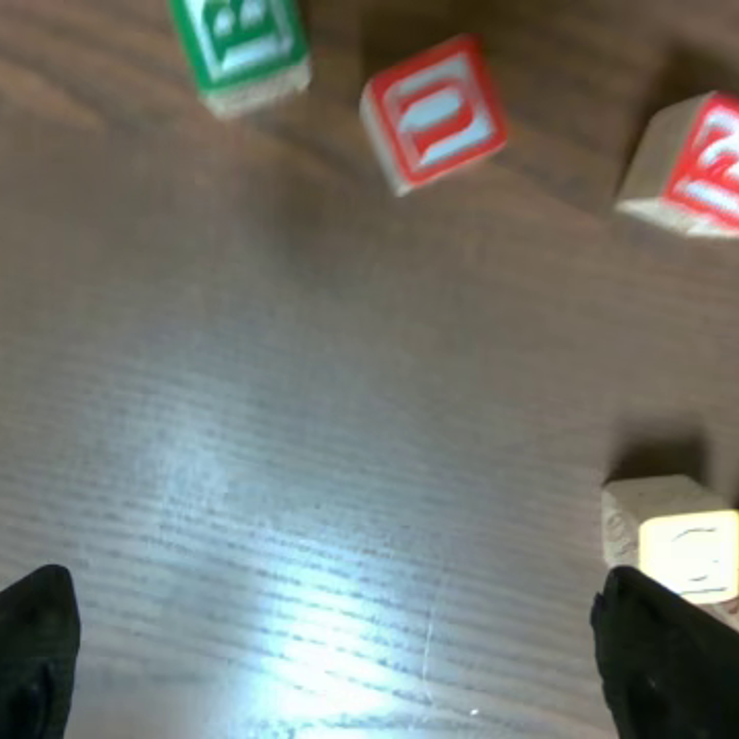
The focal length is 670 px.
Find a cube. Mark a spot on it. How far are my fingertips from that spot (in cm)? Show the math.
Where the fingertips would meet: pixel (323, 606), depth ~ 9.5 cm
Cube: pixel (430, 109), depth ~ 17.5 cm
Forward = object depth - fingertip depth = 17.5 - 9.5 = 8.0 cm
Right of the fingertips ~ 2.7 cm
Down from the fingertips ~ -10.2 cm
Total distance = sqrt(forward**2 + right**2 + down**2) = sqrt(8.0**2 + 2.7**2 + (-10.2)**2) = 13.2 cm
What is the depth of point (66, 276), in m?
0.214
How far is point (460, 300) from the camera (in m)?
0.215
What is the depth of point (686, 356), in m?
0.219
